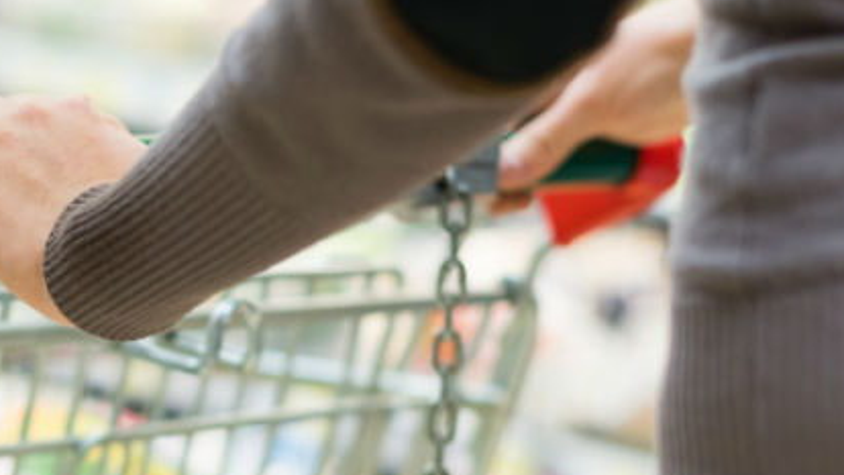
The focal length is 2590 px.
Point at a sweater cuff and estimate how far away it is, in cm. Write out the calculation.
Position in the image: (164, 237)
Endpoints: (51, 296), (259, 188)
Span in pixels = sqrt((259 - 51)^2 + (296 - 188)^2) = 234 px
Real span ≈ 9.1 cm
Depth = focal length * real span / span in pixels = 2590 * 9.1 / 234 = 100.7 cm
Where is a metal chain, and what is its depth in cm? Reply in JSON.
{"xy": [435, 473], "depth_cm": 132.8}
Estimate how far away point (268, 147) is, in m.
0.96
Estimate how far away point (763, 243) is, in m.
0.95
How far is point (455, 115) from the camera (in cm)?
93.4
